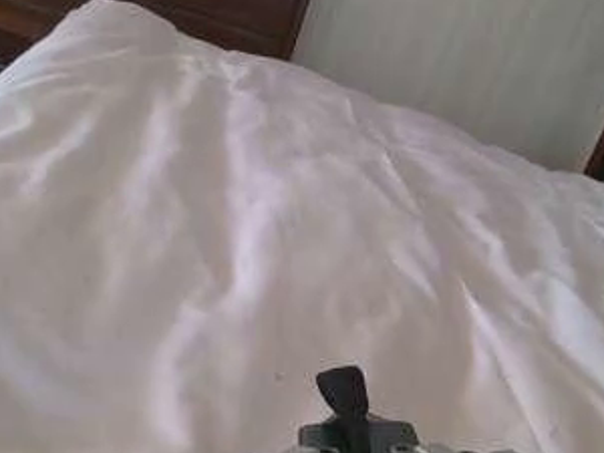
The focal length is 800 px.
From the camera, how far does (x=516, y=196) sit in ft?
3.91

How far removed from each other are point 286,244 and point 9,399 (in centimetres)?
31.5

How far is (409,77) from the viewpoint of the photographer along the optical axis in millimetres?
3530

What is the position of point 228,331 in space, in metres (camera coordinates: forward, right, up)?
(0.502, -0.046, -0.066)

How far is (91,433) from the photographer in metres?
0.38

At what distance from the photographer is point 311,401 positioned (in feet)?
1.55

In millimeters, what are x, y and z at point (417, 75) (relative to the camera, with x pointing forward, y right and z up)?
(3529, 512, 664)

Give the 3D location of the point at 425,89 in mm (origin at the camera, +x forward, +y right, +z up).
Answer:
(3555, 552, 607)

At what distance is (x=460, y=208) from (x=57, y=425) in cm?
71.3

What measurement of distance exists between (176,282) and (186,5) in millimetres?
2476

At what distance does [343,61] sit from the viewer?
3476mm

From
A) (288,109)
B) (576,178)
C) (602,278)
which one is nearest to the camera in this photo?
(602,278)

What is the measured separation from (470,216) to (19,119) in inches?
21.39

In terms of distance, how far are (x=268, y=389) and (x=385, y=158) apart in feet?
2.11

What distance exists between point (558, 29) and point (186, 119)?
2974 mm

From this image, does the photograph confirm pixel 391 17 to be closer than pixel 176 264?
No

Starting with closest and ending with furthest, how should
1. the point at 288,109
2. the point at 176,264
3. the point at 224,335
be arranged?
the point at 224,335
the point at 176,264
the point at 288,109

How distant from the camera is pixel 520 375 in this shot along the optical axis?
59.3cm

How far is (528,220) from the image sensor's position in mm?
1072

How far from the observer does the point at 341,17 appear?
11.180 feet

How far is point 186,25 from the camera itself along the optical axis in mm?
2878

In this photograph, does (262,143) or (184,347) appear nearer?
(184,347)
